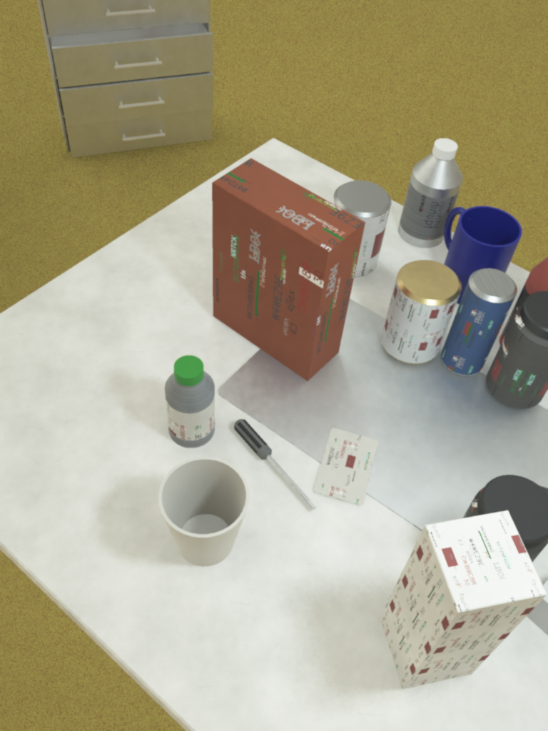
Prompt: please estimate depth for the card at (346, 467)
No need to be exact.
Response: 77 centimeters

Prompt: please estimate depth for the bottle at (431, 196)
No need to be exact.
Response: 94 centimeters

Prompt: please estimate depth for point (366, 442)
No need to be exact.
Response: 79 centimeters

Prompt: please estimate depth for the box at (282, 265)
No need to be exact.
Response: 74 centimeters

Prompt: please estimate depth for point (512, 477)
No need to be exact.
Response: 61 centimeters

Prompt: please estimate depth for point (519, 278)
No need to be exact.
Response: 98 centimeters

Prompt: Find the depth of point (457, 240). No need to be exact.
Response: 89 centimeters

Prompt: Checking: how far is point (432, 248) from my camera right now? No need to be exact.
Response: 101 centimeters

